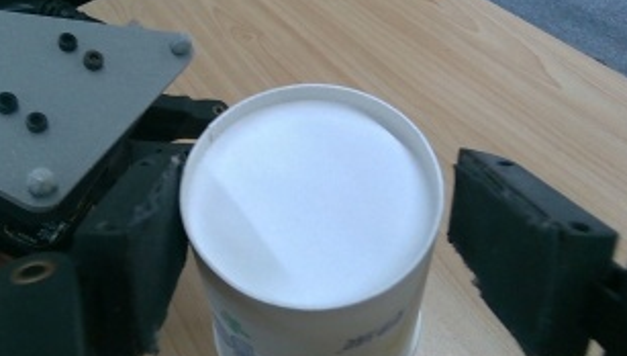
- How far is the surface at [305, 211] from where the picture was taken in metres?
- roughly 0.087 m
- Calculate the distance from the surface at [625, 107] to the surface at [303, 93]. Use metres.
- roughly 0.334 m
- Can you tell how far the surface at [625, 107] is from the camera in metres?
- roughly 0.340 m
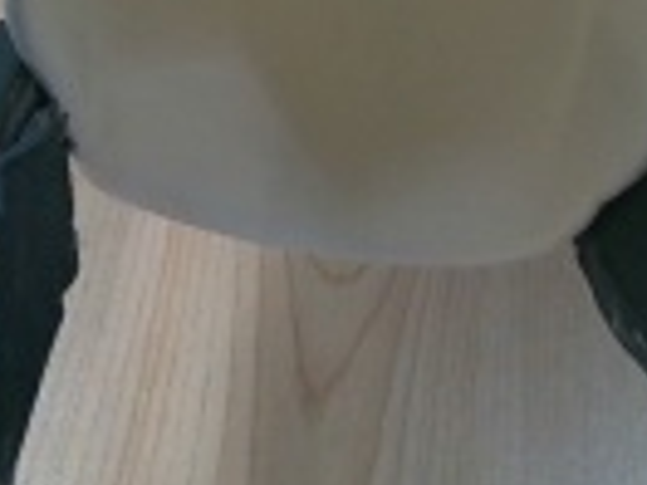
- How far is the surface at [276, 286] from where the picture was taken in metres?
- roughly 0.215 m
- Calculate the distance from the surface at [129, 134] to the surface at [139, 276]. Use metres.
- roughly 0.118 m
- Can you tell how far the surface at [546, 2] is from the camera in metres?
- roughly 0.079 m
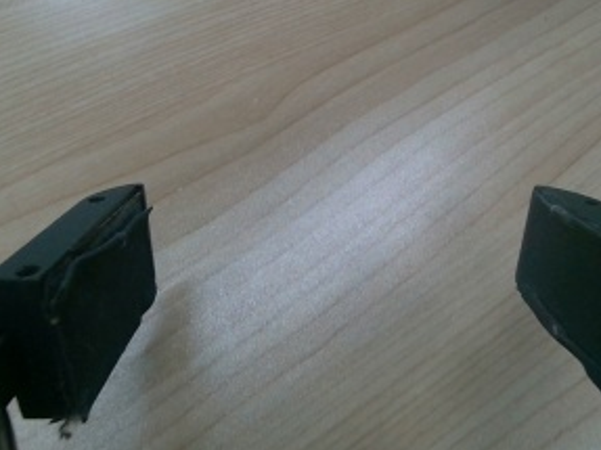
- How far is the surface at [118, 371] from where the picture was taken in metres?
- roughly 0.107 m
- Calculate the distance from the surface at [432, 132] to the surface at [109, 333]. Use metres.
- roughly 0.110 m
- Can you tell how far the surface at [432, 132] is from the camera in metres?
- roughly 0.144 m
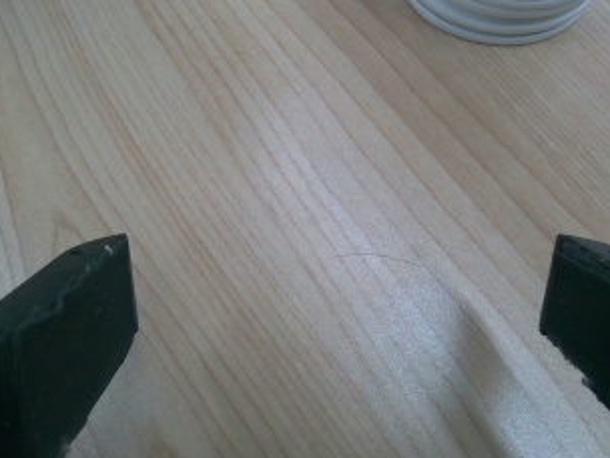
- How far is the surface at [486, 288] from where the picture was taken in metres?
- roughly 0.123 m
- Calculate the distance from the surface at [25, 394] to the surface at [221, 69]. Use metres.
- roughly 0.126 m
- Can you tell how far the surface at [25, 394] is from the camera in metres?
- roughly 0.057 m
